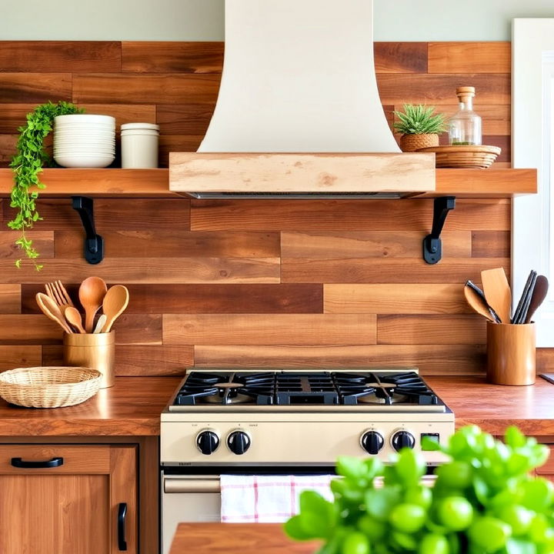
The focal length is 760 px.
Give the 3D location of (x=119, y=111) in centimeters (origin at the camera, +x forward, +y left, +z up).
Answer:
(261, 54, 56)

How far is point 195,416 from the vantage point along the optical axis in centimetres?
201

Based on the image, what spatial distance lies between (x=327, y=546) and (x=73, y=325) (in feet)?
6.05

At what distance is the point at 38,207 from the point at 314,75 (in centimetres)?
107

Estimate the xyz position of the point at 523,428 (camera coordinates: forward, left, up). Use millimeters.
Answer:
(1989, -644, -397)

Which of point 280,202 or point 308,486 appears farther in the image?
point 280,202

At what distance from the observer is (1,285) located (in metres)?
2.63

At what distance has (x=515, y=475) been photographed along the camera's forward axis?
79cm

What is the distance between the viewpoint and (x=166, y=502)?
201 cm

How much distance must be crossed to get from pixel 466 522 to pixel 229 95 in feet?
5.67

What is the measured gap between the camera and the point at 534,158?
2.59 metres

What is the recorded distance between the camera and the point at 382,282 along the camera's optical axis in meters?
2.64

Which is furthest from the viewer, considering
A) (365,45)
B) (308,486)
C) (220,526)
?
(365,45)

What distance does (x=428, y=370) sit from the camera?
2.64 metres

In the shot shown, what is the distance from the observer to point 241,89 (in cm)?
227

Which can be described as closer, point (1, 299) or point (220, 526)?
point (220, 526)

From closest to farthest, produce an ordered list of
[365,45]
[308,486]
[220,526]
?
[220,526] → [308,486] → [365,45]

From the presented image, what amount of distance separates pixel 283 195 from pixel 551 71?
102cm

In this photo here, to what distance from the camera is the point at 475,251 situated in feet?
8.67

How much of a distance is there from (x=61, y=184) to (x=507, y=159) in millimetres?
1476

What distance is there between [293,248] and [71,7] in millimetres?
1116

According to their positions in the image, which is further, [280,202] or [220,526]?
[280,202]

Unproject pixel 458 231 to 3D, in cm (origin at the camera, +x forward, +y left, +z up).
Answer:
(264, -63, 16)
